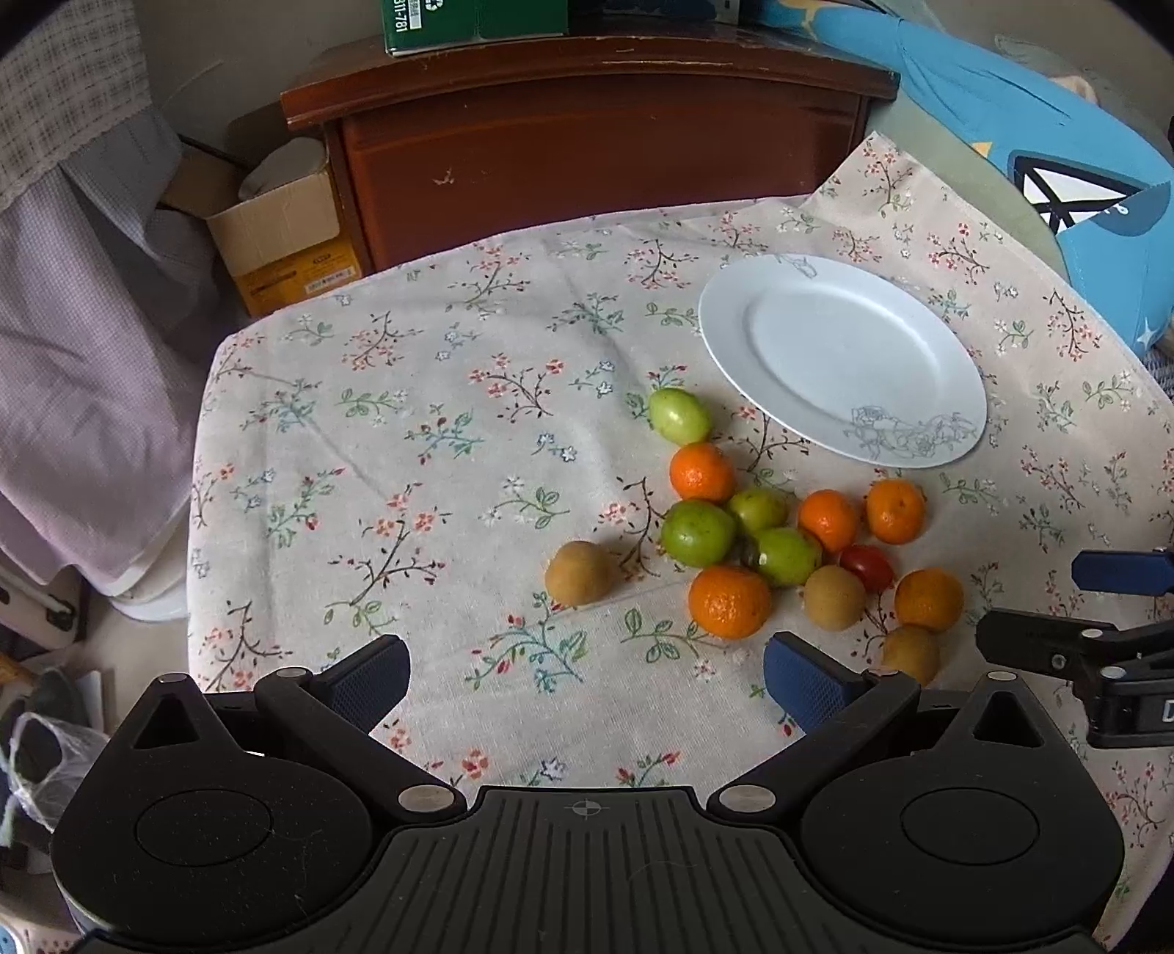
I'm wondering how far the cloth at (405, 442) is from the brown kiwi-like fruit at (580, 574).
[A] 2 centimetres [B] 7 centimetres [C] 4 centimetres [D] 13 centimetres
[D] 13 centimetres
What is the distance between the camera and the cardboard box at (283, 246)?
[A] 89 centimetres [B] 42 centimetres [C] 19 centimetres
[B] 42 centimetres
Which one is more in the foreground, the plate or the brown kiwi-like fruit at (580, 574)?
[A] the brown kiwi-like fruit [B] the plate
[A] the brown kiwi-like fruit
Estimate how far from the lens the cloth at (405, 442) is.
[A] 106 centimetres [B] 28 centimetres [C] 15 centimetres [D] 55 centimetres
[B] 28 centimetres
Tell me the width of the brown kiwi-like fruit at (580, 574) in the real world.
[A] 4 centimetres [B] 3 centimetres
[B] 3 centimetres
